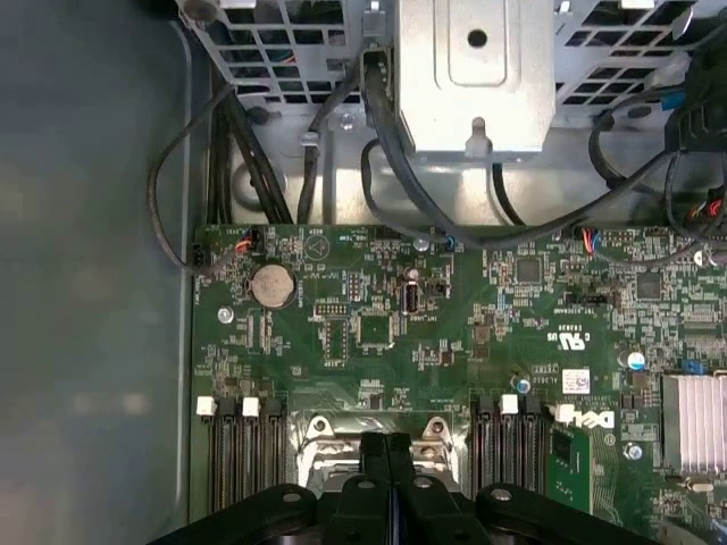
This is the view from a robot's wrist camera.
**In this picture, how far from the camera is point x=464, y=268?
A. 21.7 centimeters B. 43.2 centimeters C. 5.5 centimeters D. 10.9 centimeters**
A

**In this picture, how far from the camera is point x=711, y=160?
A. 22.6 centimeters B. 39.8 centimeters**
A

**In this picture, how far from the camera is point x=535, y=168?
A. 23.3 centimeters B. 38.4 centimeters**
A

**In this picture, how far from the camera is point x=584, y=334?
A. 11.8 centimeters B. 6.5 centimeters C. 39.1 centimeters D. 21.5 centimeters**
D

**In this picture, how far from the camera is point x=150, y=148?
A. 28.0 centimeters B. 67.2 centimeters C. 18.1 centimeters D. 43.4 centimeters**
C

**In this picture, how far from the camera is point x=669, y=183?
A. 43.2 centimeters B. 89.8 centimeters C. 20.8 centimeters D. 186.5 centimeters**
C

